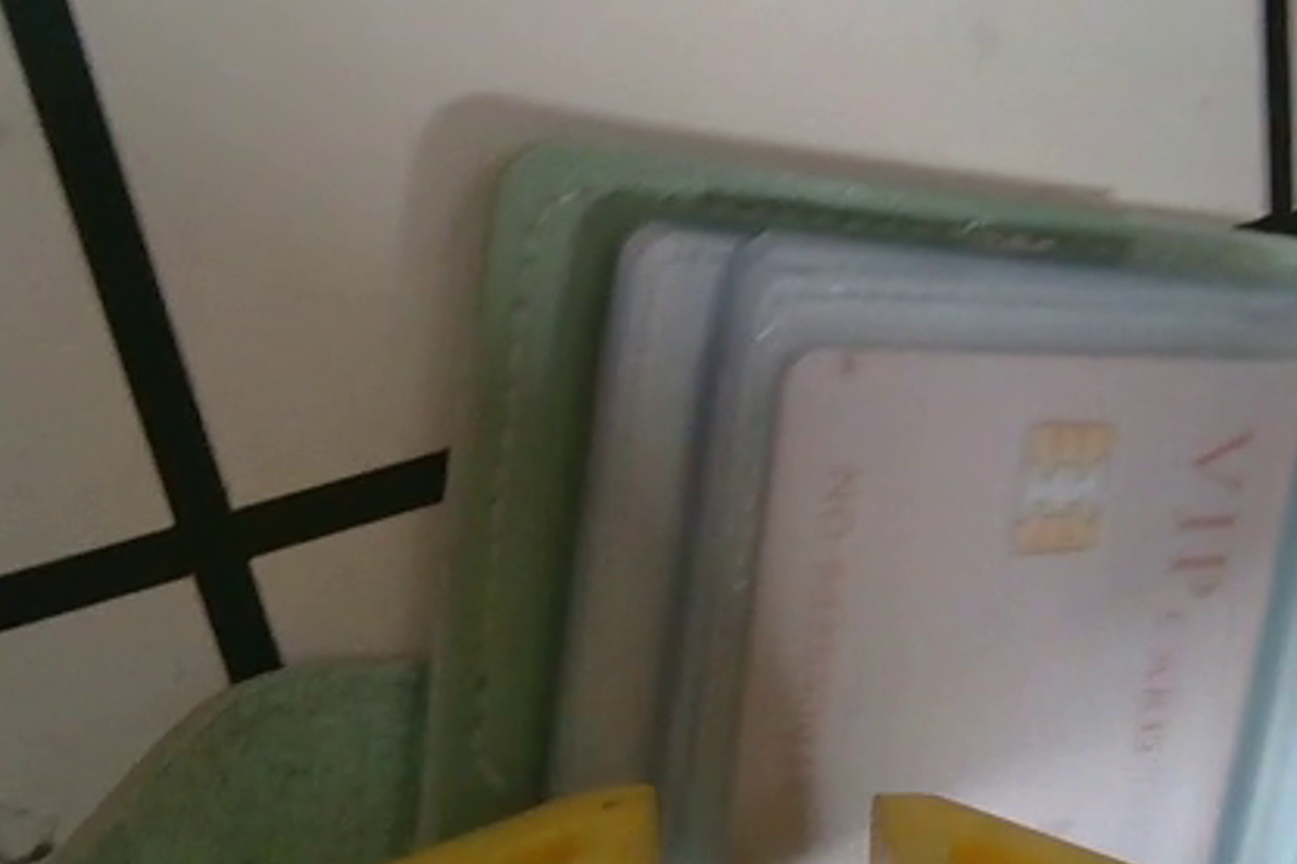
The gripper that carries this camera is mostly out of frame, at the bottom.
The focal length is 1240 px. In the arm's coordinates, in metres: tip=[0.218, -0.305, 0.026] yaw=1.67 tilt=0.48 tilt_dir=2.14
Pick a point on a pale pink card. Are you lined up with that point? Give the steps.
Pale pink card: at (1005, 584)
Where the gripper would land: (739, 814)
Gap right in the picture ≈ 0.025 m
Gap up in the picture ≈ 0.016 m
Picture right, in the arm's axes = (cos(yaw), sin(yaw)) = (cos(1.67), sin(1.67)) = (-0.099, 0.995)
Picture up, in the arm's axes = (-sin(yaw), cos(yaw)) = (-0.995, -0.099)
Move = gap right × picture right + gap up × picture up = 0.025 × (-0.099, 0.995) + 0.016 × (-0.995, -0.099) = (-0.018, 0.023) m
Target = tip + move = (0.218, -0.305) + (-0.018, 0.023) = (0.200, -0.282) m
Length of the move = √((-0.018)² + 0.023²) = 0.029 m
Lined up (within 0.02 m)? 0.029 ≥ 0.02, so no
